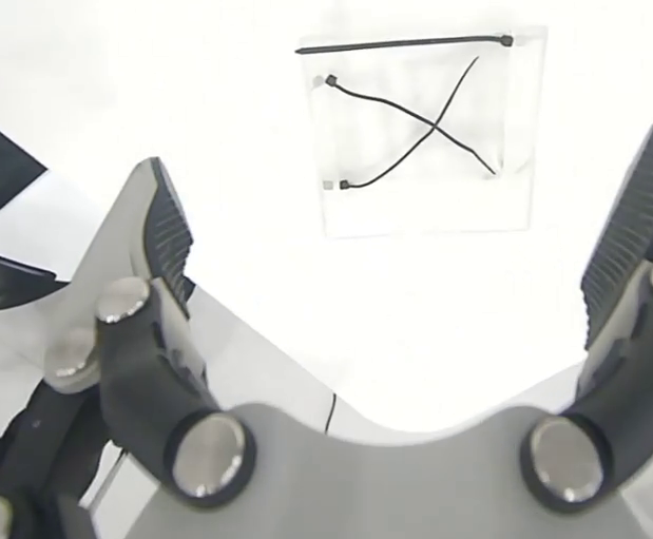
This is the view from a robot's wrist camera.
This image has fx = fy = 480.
the point at <360, 173> camera depth (cm):
24
distance from camera to the point at <6, 184> (cm):
64
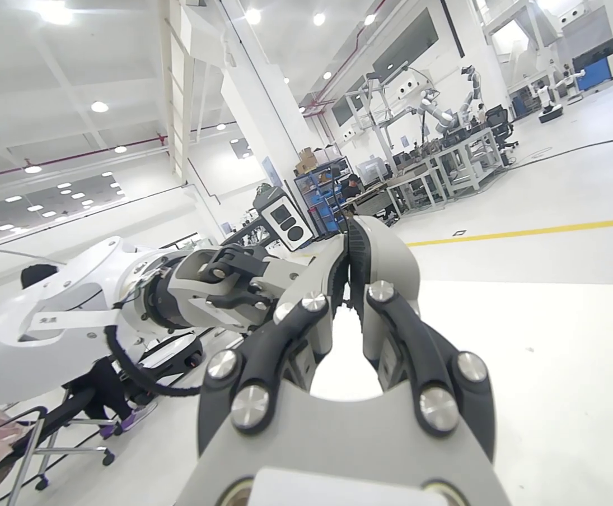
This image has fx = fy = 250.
the point at <487, 171> camera depth (cm):
343
distance from camera to the point at <438, 110> (cm):
320
